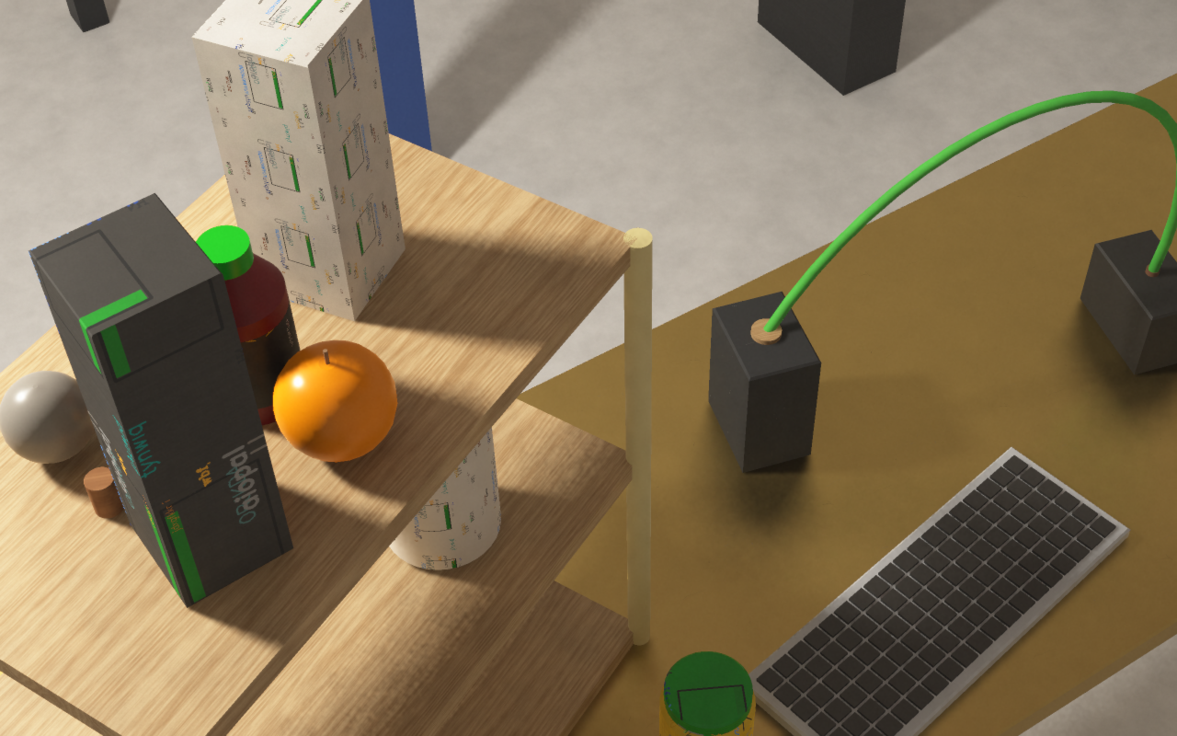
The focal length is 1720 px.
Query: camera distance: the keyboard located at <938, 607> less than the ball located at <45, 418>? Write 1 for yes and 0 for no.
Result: 0
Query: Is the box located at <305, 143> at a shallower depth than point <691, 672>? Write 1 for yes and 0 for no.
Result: 1
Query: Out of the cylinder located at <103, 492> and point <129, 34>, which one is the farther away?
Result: point <129, 34>
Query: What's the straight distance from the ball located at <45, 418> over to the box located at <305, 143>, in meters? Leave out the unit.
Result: 0.21
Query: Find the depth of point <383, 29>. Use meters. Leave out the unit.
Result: 2.73
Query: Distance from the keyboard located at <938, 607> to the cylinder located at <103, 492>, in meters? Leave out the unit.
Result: 0.76
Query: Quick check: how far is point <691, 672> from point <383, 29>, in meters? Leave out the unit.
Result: 1.65
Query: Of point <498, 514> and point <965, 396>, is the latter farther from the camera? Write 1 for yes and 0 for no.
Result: 1
